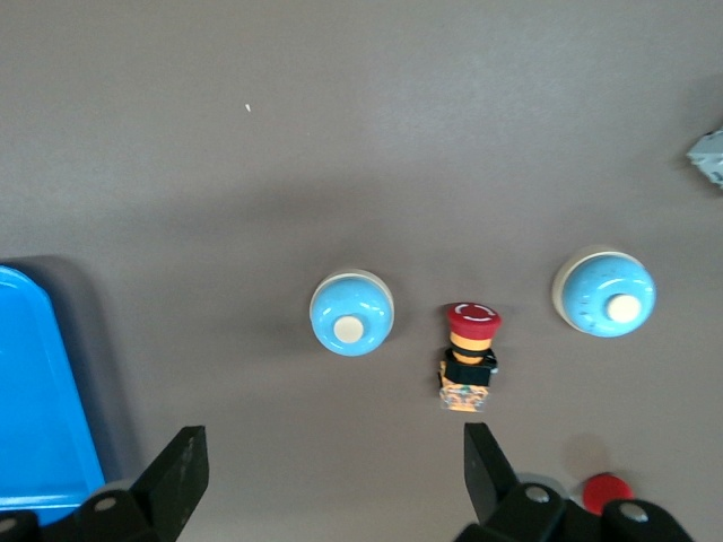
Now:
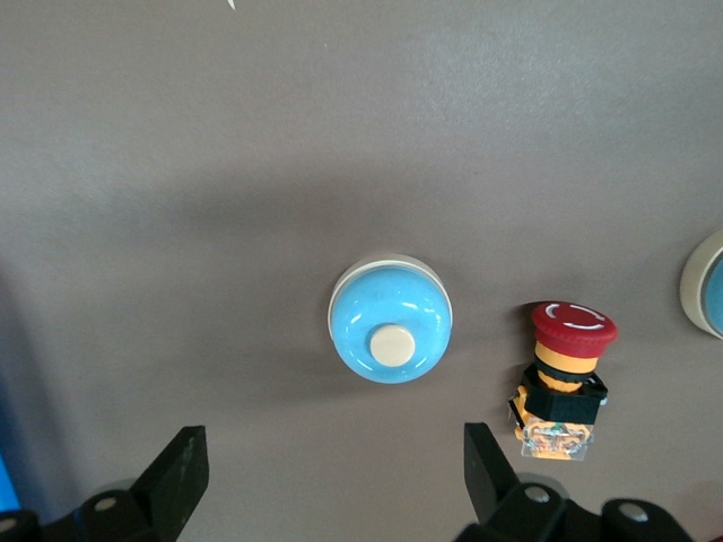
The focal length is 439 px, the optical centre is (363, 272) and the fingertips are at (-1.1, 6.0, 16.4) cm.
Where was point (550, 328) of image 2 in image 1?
[456, 320]
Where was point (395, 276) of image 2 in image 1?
[355, 284]
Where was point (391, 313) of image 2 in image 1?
[350, 308]
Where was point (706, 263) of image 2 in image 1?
[565, 275]
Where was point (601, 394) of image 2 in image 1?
[493, 365]
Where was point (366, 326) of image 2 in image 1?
[333, 317]
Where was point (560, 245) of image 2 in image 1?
[468, 264]
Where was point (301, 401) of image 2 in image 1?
[289, 367]
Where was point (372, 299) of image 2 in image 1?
[338, 299]
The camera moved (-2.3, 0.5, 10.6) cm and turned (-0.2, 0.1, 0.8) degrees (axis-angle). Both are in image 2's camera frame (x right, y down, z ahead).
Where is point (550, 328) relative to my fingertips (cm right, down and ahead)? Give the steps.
Match in image 1: (456, 320)
Lens distortion: small
With the camera's turn undone = (456, 320) rotated by (0.2, -0.1, -0.8) degrees = (456, 317)
Shift in x = 456 - 550 = -94 px
Pixels from centre = 456 - 363 = 93 px
Depth = (focal length · move right - pixels from centre · move ahead) / shift = (439 · (-2.3) - 93 · 10.6) / (-94) = (-1009.7 - 985.8) / (-94) = -1995.5 / (-94) = 21.2 cm
Right of the camera = (x - centre x) · depth / focal length = (550 - 363) · 21.2 / 439 = 9.0 cm
Down from the camera = (y - centre y) · depth / focal length = (328 - 272) · 21.2 / 439 = 2.7 cm
From the fingertips = (right, down, depth) - fingertips = (9.0, 2.7, 21.2) - (-1.1, 6.0, 16.4) = (10.1, -3.3, 4.8) cm
Between the fingers? no
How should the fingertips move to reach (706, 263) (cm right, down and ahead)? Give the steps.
Match in image 1: (565, 275)
Lens distortion: small
With the camera's turn undone = (565, 275) rotated by (0.2, -0.1, -0.8) degrees = (564, 271)
Shift in x = 564 - 706 = -142 px
Pixels from centre = 564 - 363 = 201 px
Depth = (focal length · move right - pixels from centre · move ahead) / shift = (439 · (-2.3) - 201 · 10.6) / (-142) = (-1009.7 - 2130.6) / (-142) = -3140.3 / (-142) = 22.1 cm
Right of the camera ≈ 17.5 cm
Down from the camera ≈ -0.5 cm
From the fingertips = (right, down, depth) - fingertips = (17.5, -0.5, 22.1) - (-1.1, 6.0, 16.4) = (18.6, -6.5, 5.7) cm
Between the fingers? no
